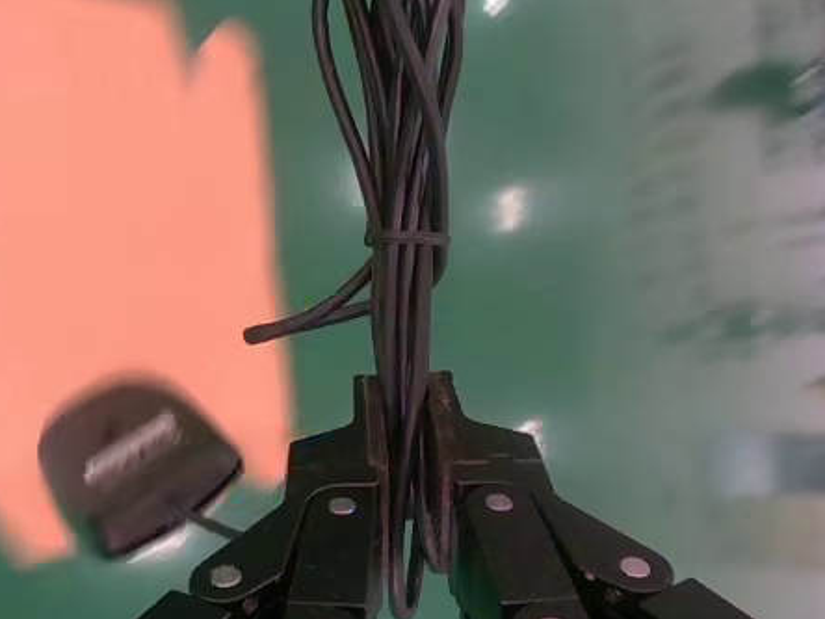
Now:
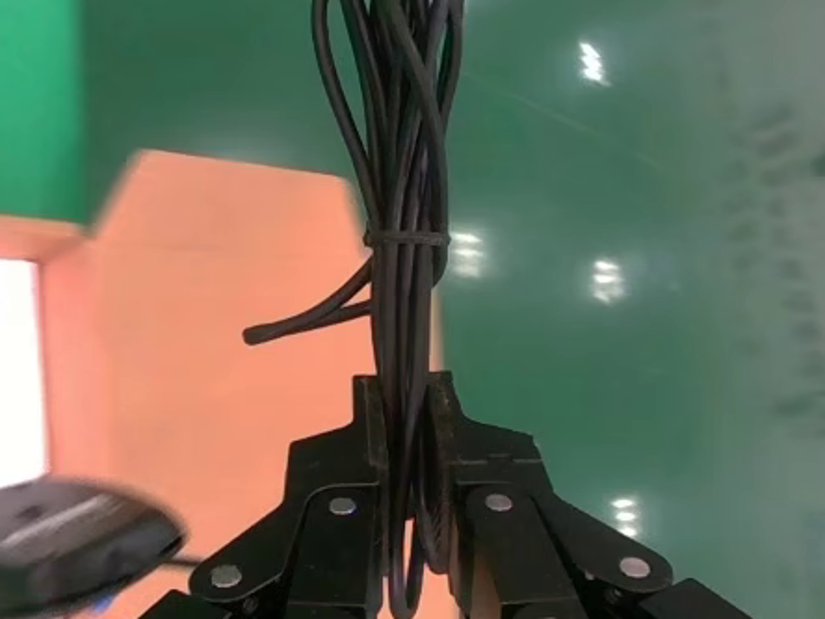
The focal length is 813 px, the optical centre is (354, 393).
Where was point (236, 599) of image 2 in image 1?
on the gripper
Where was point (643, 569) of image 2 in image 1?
on the gripper
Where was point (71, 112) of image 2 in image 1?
out of view
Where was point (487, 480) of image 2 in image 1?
on the gripper
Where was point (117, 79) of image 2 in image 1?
out of view
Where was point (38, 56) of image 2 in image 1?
out of view
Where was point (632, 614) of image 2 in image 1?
on the gripper
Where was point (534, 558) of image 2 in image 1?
on the gripper
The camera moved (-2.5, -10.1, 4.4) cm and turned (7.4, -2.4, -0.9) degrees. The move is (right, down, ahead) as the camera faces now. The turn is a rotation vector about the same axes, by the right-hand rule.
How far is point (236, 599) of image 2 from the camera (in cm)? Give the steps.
Match in image 1: it moves with the camera, so can't triangulate
Depth ≈ 9.8 cm
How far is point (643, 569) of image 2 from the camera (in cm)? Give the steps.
Match in image 1: it moves with the camera, so can't triangulate
Depth ≈ 10.3 cm
